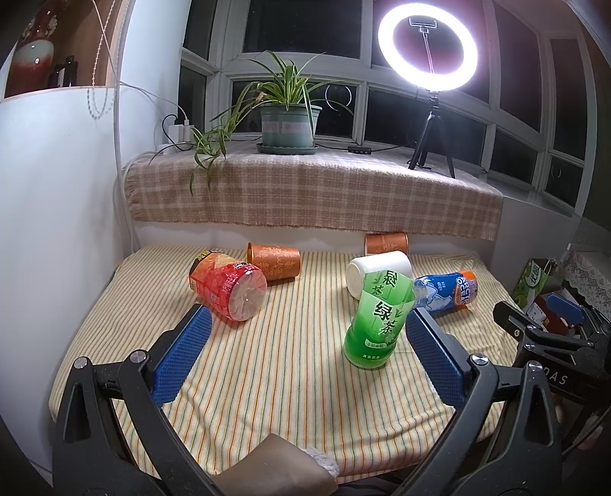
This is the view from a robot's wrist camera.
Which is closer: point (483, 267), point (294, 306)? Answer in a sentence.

Comparing point (483, 267) and point (294, 306), the smaller distance from the camera belongs to point (294, 306).

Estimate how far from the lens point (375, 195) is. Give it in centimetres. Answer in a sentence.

From where the picture was taken, point (375, 195) is about 45.0 centimetres away.

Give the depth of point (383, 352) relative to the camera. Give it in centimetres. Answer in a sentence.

Point (383, 352) has a depth from the camera of 24.2 centimetres.

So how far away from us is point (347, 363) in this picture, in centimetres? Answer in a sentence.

The distance from the camera to point (347, 363) is 27.1 centimetres.

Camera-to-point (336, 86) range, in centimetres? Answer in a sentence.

Point (336, 86) appears at a camera distance of 100.4 centimetres.

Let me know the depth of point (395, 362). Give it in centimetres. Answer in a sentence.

Along the camera's viewing axis, point (395, 362) is 27.0 centimetres out.

